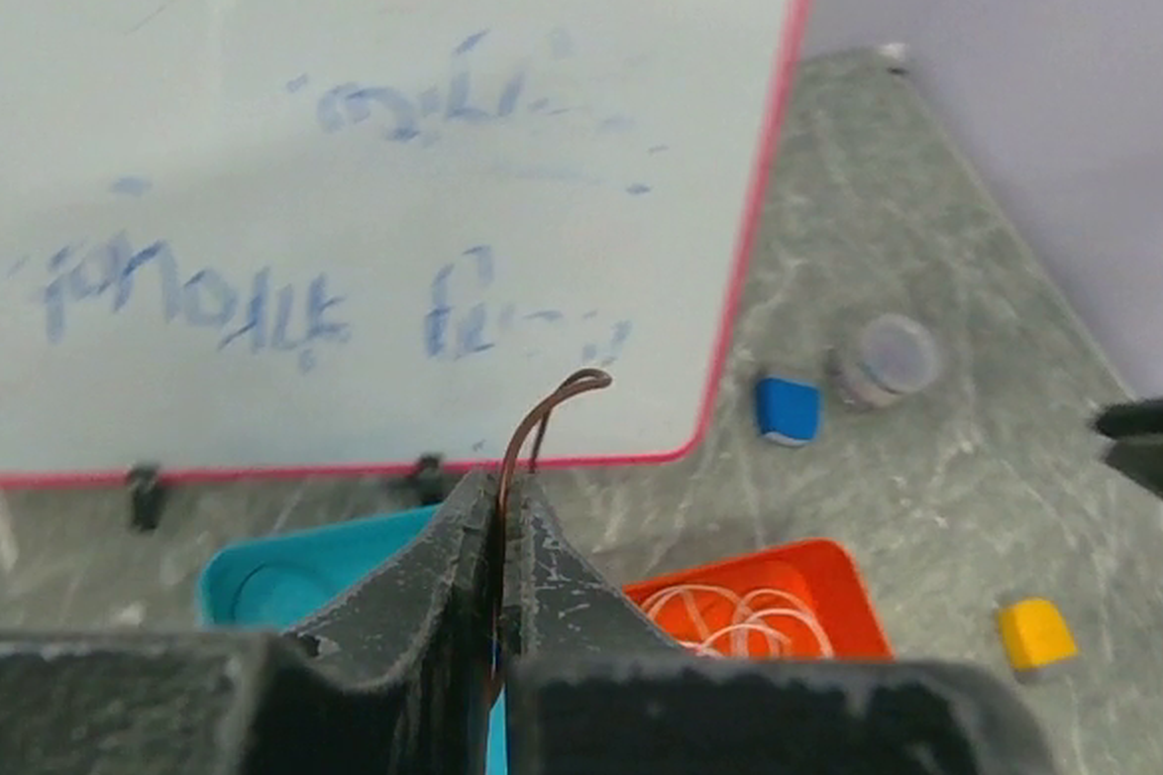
<question>Scanning this image left to right, as in English, would you reach the small blue block near x=785, y=399 after or before the centre?</question>
<answer>after</answer>
<question>To push the orange tray near x=803, y=567 aside, should the gripper travel along the right or left part of the frame?</question>
<answer>right</answer>
<question>Would the orange tray near x=803, y=567 sit on the left once the photo is rotated through 180 degrees?</question>
<answer>yes</answer>
<question>If the robot was trying to centre the small blue block near x=785, y=399, did its aim overshoot to the right?</question>
<answer>no</answer>
